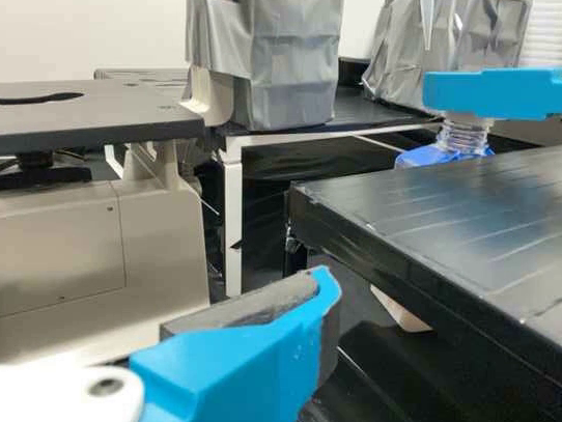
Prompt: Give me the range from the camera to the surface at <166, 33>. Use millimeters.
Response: 849

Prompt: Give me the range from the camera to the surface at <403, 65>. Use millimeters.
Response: 469

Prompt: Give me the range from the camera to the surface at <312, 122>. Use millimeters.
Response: 385

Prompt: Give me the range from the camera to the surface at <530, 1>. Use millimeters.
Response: 431

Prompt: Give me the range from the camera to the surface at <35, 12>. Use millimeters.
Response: 751

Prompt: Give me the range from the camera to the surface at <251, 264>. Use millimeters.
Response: 461

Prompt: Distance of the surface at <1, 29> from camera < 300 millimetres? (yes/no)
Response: no

